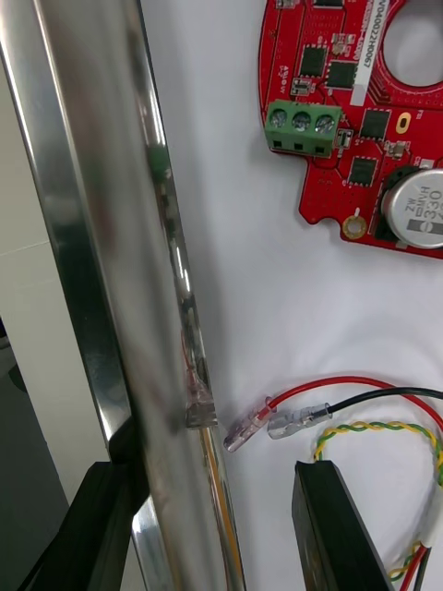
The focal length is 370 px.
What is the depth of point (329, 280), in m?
0.106
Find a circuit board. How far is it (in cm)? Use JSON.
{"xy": [327, 85], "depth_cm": 8.7}
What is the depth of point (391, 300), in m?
0.105
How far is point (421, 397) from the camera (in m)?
0.112
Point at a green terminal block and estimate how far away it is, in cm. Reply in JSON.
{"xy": [285, 126], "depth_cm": 8.0}
